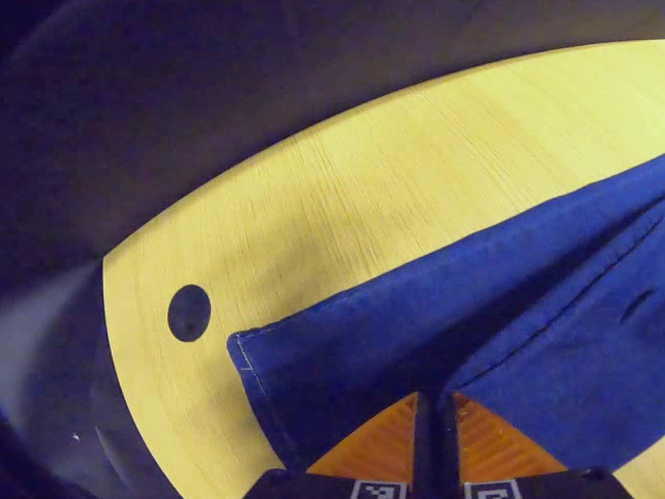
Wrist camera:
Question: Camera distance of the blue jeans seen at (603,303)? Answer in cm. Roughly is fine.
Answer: 14 cm.

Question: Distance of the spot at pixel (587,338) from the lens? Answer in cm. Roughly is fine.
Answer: 14 cm.

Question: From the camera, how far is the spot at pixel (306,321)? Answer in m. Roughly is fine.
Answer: 0.20 m.

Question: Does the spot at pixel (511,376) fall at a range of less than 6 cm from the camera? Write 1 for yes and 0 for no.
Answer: 0

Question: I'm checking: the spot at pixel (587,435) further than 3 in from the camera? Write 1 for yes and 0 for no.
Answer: 1

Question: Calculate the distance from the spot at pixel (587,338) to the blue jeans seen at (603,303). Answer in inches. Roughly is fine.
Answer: 1 in.

